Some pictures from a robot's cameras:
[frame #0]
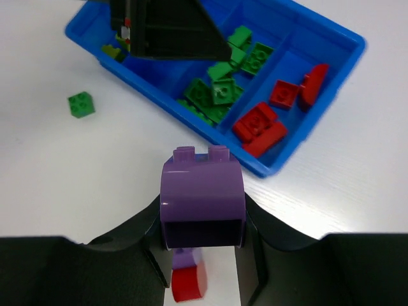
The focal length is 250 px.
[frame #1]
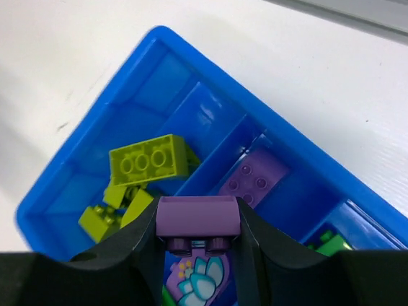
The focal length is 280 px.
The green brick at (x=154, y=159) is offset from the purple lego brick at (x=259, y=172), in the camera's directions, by 3 inches to the left, 0 inches up and 0 inches back.
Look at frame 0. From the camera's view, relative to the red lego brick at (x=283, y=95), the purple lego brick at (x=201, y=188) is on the left.
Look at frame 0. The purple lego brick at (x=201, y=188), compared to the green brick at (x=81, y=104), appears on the right side in the image.
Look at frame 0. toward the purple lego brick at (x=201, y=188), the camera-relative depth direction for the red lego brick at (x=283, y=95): closer
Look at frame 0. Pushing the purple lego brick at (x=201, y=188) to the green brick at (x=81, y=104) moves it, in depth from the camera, farther
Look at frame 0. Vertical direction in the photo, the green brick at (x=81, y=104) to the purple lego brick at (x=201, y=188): down.
